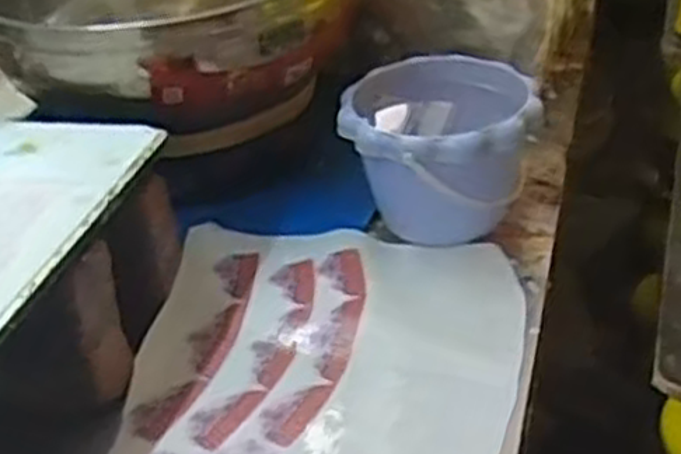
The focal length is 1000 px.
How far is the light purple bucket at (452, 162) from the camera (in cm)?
84.9
